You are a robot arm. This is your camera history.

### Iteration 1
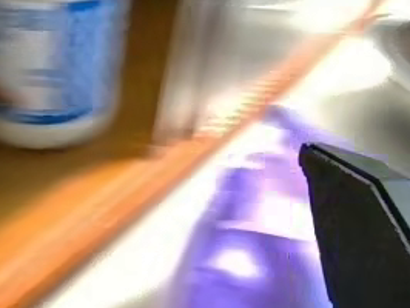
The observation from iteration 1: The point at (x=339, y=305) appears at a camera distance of 10.1 cm.

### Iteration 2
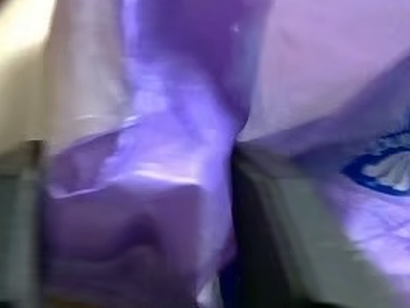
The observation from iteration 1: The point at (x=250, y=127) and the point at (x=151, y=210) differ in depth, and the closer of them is the point at (x=151, y=210).
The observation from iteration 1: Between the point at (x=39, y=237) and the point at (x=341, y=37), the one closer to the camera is the point at (x=39, y=237).
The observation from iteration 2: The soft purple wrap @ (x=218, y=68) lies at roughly 10.3 cm from the camera.
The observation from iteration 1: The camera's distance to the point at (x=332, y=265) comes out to 10.6 cm.
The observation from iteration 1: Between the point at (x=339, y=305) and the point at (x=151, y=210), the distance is 13.2 cm.
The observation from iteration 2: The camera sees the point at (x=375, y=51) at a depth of 10.1 cm.
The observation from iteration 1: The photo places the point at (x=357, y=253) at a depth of 9.7 cm.
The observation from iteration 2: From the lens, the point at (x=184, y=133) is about 9.2 cm away.
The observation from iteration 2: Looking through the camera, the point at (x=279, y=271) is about 7.6 cm away.
